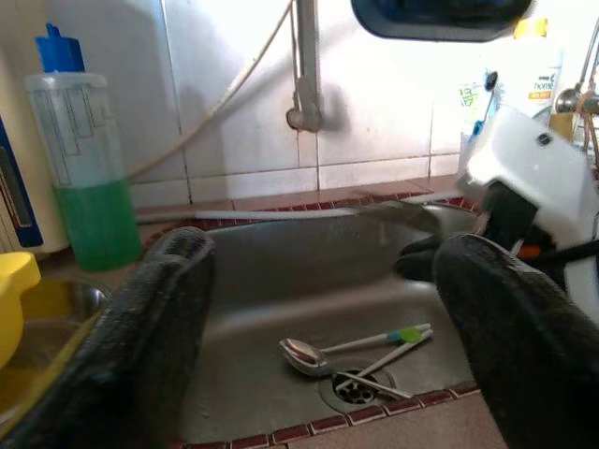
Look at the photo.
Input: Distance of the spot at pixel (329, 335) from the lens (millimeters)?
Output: roughly 493 mm
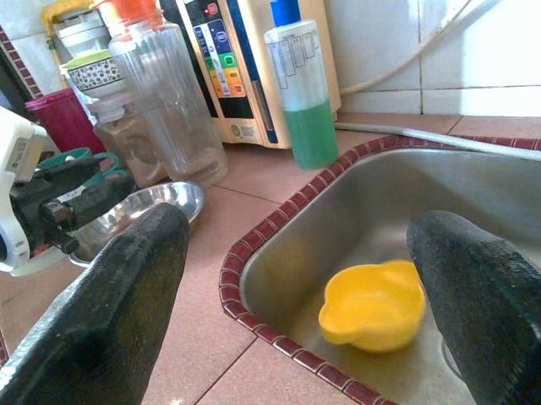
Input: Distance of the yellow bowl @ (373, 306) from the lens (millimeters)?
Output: roughly 382 mm
